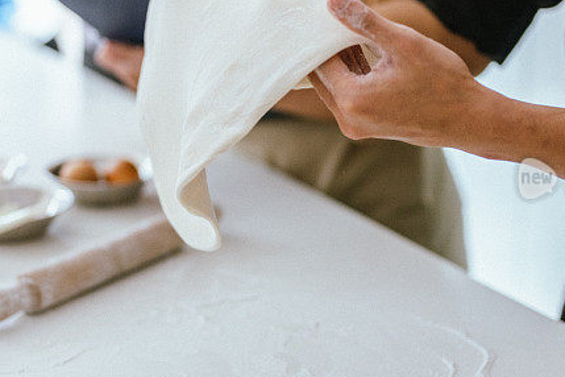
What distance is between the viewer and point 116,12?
1.59m

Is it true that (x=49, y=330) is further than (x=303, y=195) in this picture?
No

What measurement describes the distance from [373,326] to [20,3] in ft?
18.7

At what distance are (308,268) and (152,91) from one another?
357mm

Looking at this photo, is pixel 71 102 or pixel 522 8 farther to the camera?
pixel 71 102

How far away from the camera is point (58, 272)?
1.21m

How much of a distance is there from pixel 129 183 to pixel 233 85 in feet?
1.86

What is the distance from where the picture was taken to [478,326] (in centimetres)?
120

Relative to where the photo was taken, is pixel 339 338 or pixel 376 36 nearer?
pixel 376 36

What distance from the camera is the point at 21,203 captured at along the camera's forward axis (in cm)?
148

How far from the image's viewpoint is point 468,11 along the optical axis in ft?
4.93

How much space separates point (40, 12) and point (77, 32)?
3.32 meters

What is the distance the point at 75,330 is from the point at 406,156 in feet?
3.37

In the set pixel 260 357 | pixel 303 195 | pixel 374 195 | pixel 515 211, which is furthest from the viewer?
pixel 515 211

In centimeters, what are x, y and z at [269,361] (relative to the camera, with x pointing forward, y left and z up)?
(110, 1, -20)

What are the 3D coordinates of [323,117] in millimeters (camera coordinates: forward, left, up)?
(1913, -81, 140)

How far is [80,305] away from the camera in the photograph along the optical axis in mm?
1236

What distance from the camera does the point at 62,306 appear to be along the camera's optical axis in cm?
123

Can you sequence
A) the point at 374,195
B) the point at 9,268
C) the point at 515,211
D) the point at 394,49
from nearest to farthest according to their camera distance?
the point at 394,49
the point at 9,268
the point at 374,195
the point at 515,211

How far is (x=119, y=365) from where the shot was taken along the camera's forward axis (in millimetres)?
1079

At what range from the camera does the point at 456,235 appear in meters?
2.16

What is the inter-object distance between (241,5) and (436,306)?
47 centimetres

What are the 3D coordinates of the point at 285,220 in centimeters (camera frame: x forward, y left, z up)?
(156, 0, -5)
